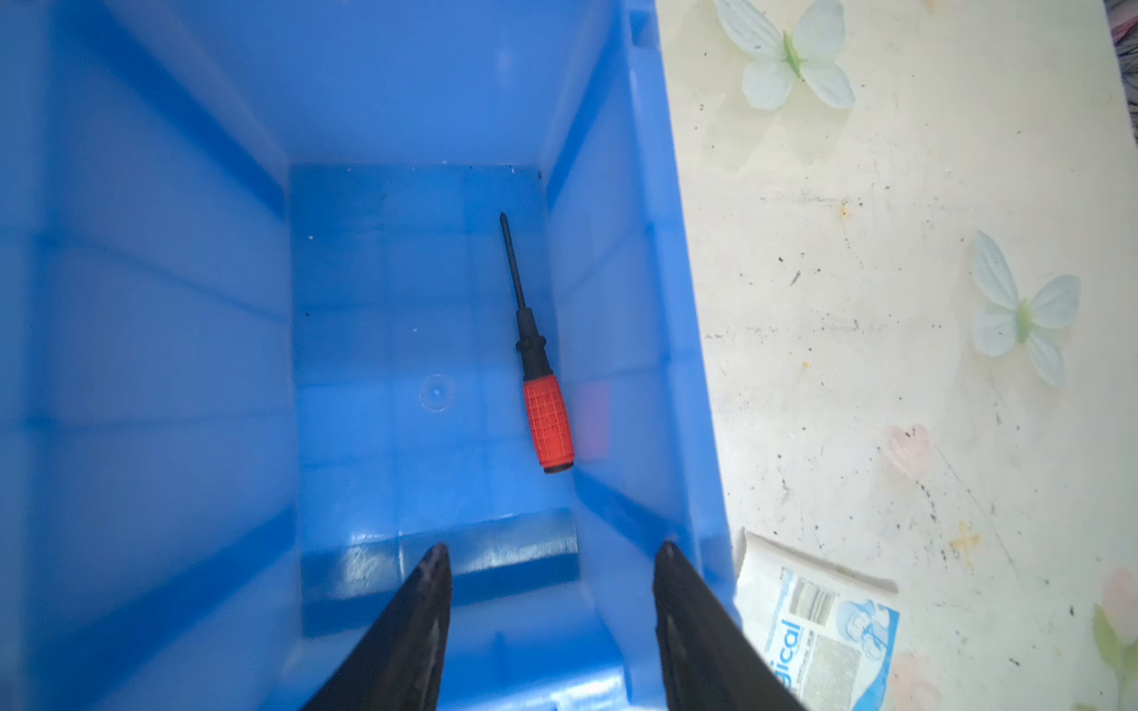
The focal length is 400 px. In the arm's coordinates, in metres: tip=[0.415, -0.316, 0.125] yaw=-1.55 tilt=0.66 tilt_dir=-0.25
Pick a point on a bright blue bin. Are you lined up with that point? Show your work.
Bright blue bin: pixel (154, 308)
Going straight down, the gripper lands at: (508, 491)
Gap right in the image ≈ -0.103 m
Gap up in the image ≈ 0.061 m
Image right, in the arm's axes = (cos(yaw), sin(yaw)) = (cos(-1.55), sin(-1.55)) = (0.021, -1.000)
Image up, in the arm's axes = (-sin(yaw), cos(yaw)) = (1.000, 0.021)
Move = gap right × image right + gap up × image up = -0.103 × (0.021, -1.000) + 0.061 × (1.000, 0.021) = (0.059, 0.104) m
Target = tip + move = (0.415, -0.316) + (0.059, 0.104) = (0.474, -0.212) m
Distance to move = √(0.059² + 0.104²) = 0.120 m
Lined up (within 0.02 m)? 0.120 ≥ 0.02, so no
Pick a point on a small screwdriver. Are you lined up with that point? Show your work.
Small screwdriver: pixel (541, 370)
Going straight down, the gripper lands at: (508, 491)
Gap right in the image ≈ 0.015 m
Gap up in the image ≈ 0.055 m
Image right, in the arm's axes = (cos(yaw), sin(yaw)) = (cos(-1.55), sin(-1.55)) = (0.021, -1.000)
Image up, in the arm's axes = (-sin(yaw), cos(yaw)) = (1.000, 0.021)
Move = gap right × image right + gap up × image up = 0.015 × (0.021, -1.000) + 0.055 × (1.000, 0.021) = (0.055, -0.014) m
Target = tip + move = (0.415, -0.316) + (0.055, -0.014) = (0.470, -0.330) m
Distance to move = √(0.055² + (-0.014)²) = 0.057 m
Lined up (within 0.02 m)? 0.057 ≥ 0.02, so no
